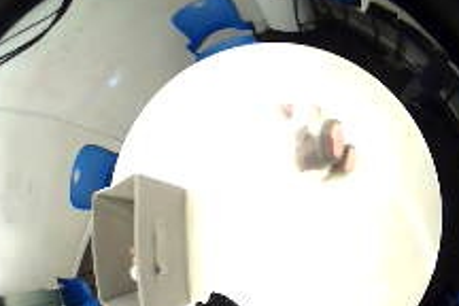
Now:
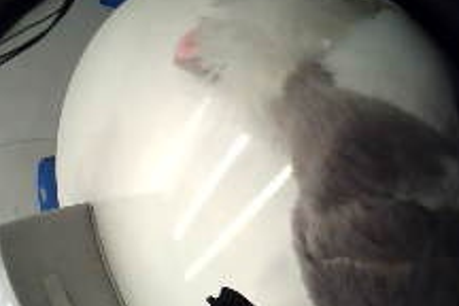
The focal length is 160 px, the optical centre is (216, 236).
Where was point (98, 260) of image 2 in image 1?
[183, 222]
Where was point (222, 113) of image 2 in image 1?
[283, 172]
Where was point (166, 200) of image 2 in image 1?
[256, 194]
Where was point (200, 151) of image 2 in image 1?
[274, 181]
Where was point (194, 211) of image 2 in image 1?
[268, 199]
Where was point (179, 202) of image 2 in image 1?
[262, 195]
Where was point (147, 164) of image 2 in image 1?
[249, 179]
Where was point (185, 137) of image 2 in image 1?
[269, 175]
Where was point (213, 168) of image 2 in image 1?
[277, 187]
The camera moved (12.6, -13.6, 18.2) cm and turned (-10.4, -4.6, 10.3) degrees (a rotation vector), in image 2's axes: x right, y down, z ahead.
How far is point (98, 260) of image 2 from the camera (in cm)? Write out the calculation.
Match in image 1: (183, 222)
Lens distortion: too large to triangulate
Estimated depth ≈ 22.2 cm
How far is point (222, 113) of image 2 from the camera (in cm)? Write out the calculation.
Match in image 1: (283, 172)
Lens distortion: too large to triangulate
Estimated depth ≈ 7.8 cm
